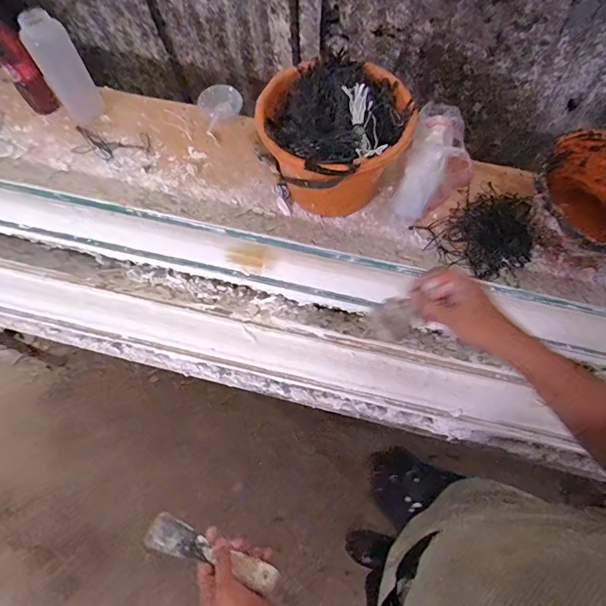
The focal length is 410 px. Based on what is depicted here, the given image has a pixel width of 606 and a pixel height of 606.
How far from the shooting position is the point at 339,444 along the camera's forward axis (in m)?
1.48

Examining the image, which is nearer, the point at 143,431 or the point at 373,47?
the point at 373,47

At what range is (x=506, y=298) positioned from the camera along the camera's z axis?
737mm

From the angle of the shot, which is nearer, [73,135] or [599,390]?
[599,390]

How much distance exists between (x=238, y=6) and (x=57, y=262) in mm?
962

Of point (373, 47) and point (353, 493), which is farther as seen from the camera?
point (353, 493)

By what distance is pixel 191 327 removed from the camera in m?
0.73

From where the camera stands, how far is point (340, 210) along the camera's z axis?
0.87 meters

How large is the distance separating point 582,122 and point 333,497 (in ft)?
4.88

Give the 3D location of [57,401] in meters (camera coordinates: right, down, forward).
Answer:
(-0.915, 0.365, 1.578)

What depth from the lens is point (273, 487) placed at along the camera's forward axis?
1486 millimetres

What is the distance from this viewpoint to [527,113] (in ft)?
4.32

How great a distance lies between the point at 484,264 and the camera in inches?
32.06

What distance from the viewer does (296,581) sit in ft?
4.41

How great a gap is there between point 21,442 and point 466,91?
192.2 centimetres

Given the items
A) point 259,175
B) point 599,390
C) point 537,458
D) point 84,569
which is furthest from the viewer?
point 84,569

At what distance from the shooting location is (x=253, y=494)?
1.50m

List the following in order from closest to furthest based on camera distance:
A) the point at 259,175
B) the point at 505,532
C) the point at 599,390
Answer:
the point at 505,532, the point at 599,390, the point at 259,175

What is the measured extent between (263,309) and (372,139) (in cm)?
36.3

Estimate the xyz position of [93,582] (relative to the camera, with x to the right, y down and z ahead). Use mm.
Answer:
(-680, 910, 1382)

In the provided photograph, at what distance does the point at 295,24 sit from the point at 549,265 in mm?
957

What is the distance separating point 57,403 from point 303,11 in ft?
5.11

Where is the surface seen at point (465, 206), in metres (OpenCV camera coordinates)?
(0.341, -0.202, 0.854)
